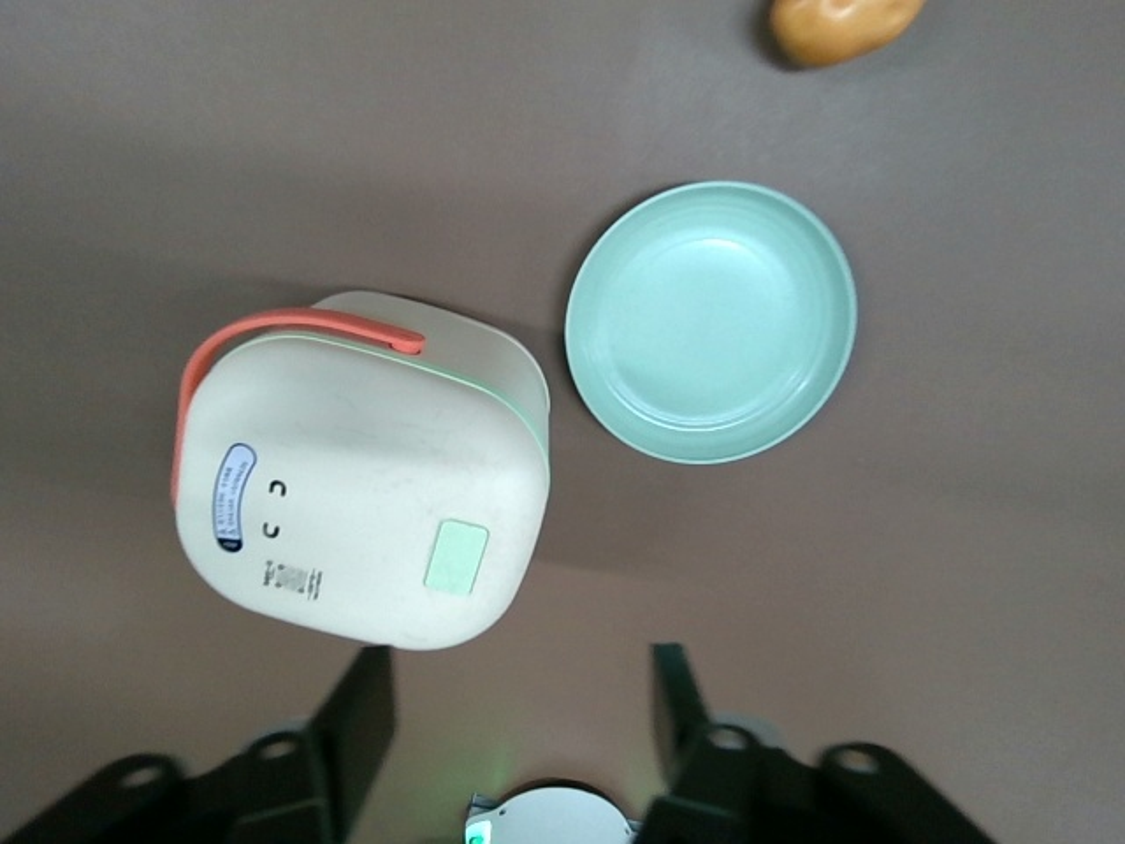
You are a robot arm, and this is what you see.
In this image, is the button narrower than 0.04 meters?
Yes
